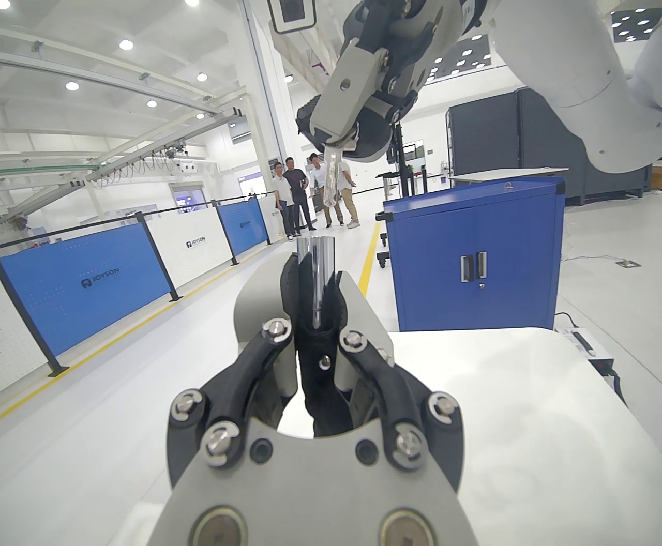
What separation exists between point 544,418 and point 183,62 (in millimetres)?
6096

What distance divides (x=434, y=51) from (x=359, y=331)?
181 millimetres

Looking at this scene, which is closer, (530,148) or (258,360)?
(258,360)

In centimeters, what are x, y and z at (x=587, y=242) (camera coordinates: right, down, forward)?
(256.9, -33.0, 216.6)

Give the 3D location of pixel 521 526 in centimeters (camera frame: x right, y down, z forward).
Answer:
(20.2, 24.6, 21.3)

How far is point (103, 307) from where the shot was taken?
2.495 meters

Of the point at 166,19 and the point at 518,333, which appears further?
the point at 166,19

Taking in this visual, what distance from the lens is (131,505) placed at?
903 millimetres

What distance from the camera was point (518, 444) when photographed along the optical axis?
0.945 ft

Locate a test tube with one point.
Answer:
(331, 173)

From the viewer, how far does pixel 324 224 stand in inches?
245.88

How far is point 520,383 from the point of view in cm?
36.7

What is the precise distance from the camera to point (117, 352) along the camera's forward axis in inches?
87.74

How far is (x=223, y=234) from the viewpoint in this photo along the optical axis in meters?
4.370

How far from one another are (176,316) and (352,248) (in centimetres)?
251.2

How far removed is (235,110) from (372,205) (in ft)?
11.832

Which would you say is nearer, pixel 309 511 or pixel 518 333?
pixel 309 511

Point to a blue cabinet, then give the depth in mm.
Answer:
[472, 259], 970 mm

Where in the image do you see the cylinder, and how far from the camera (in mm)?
[316,269], 118 mm

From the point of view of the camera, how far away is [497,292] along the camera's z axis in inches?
39.16
